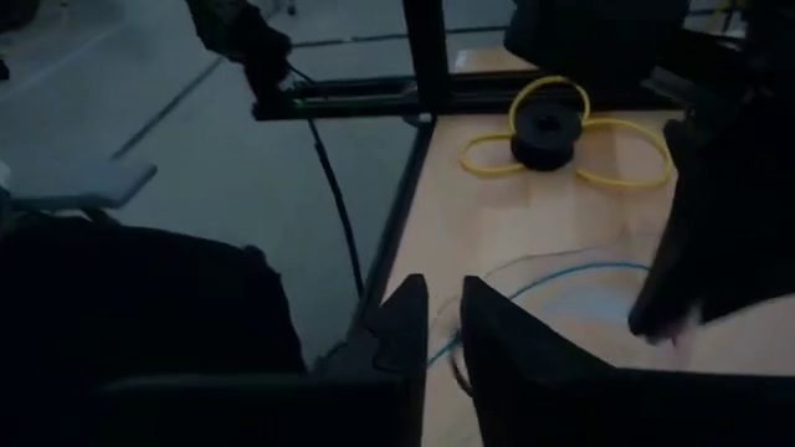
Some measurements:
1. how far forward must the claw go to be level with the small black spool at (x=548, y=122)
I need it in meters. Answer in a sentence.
Ignoring sideways offset, the small black spool at (x=548, y=122) is ahead of the fingertips along the gripper's pointing direction by 0.334 meters.
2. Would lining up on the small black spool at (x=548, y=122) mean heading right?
Yes.
